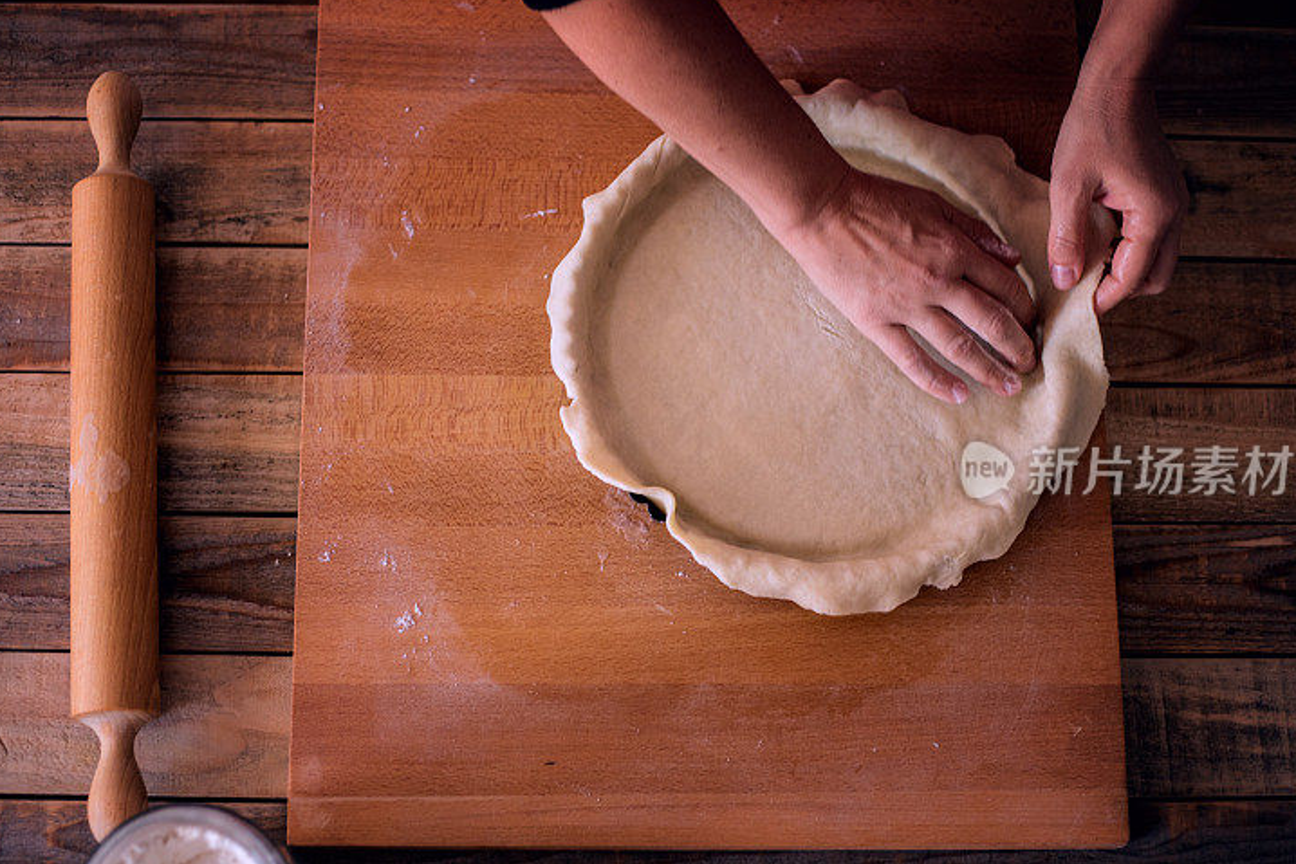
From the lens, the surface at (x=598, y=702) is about 75 cm away.
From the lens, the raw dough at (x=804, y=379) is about 76 cm away.
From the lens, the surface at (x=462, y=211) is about 79 cm away.
